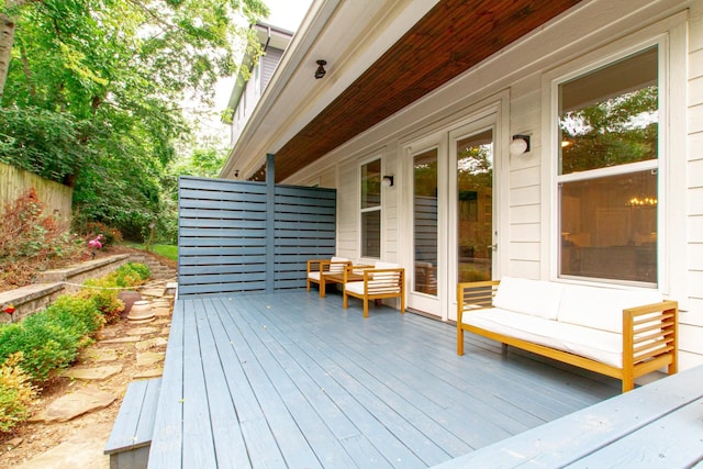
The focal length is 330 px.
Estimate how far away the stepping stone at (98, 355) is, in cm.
337.7
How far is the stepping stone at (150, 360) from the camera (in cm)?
329.3
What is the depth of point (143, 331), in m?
4.207
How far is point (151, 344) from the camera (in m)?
3.721
